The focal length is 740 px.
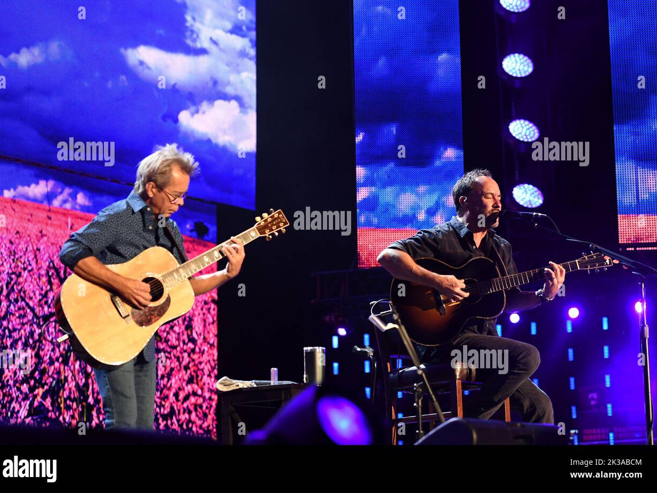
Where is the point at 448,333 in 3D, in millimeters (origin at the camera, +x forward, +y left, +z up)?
(4279, -696, -507)

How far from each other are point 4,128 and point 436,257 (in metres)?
3.77

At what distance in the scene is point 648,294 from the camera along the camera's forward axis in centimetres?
680

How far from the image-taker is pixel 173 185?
151 inches

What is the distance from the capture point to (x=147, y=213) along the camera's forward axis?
3811 millimetres

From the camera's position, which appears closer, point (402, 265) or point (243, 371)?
point (402, 265)

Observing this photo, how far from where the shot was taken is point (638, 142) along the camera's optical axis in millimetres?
6390

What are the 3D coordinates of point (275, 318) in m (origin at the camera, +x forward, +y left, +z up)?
(8.41, 0.60, -0.83)

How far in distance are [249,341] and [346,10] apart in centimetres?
376

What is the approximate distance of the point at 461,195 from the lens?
4710 millimetres

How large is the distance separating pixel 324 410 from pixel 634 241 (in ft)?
16.4

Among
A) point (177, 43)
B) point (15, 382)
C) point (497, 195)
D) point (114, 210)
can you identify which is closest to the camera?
point (114, 210)

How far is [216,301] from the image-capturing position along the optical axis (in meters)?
8.13

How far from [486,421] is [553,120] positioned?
170 inches

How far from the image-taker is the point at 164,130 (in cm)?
715

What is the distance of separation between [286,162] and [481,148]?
218 cm

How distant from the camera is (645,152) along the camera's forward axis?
6.37 m

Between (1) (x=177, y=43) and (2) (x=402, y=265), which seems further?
(1) (x=177, y=43)

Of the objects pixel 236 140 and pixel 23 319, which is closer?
pixel 23 319

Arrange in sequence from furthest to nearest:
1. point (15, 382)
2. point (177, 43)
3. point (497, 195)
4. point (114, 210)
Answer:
point (177, 43) → point (15, 382) → point (497, 195) → point (114, 210)

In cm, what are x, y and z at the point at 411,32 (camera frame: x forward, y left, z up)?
(690, -77, 201)

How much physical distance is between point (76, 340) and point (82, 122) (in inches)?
138

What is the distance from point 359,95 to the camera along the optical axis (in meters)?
6.80
